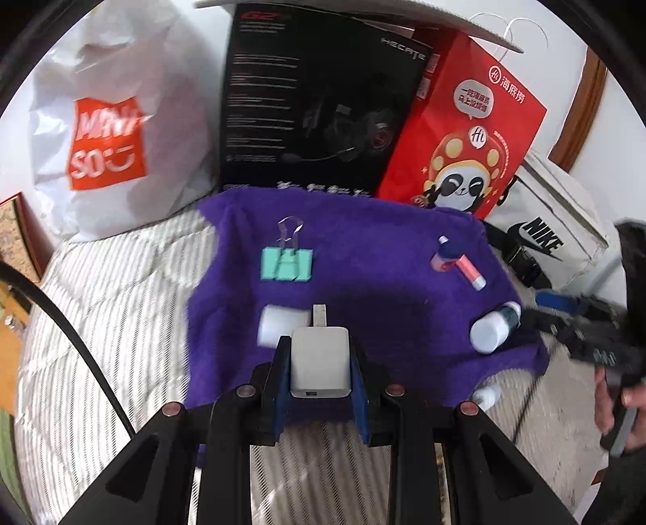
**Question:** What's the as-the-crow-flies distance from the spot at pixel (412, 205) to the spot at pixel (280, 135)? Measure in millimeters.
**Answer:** 197 mm

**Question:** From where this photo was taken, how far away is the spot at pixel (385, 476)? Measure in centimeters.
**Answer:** 13.3 cm

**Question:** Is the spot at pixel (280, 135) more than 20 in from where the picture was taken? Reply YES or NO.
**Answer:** NO

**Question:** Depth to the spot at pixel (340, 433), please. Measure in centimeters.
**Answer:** 15.1 cm

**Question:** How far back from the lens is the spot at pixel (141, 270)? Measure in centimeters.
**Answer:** 19.4 cm

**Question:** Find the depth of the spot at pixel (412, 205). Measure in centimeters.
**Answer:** 31.5 cm

